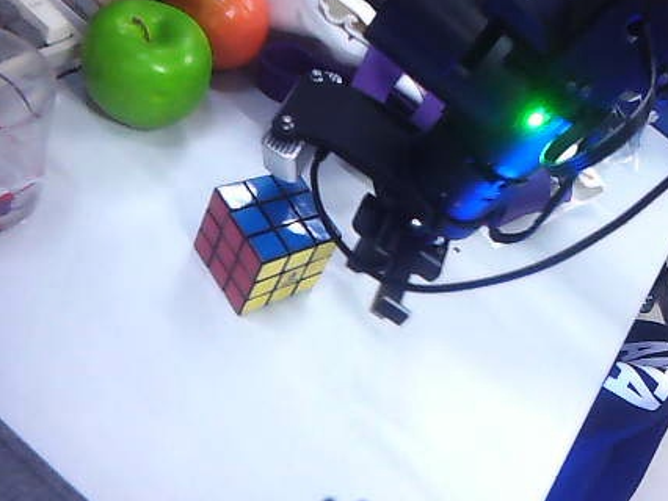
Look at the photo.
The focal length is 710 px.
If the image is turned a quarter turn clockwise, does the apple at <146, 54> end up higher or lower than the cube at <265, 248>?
higher

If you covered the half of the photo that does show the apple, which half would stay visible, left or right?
right

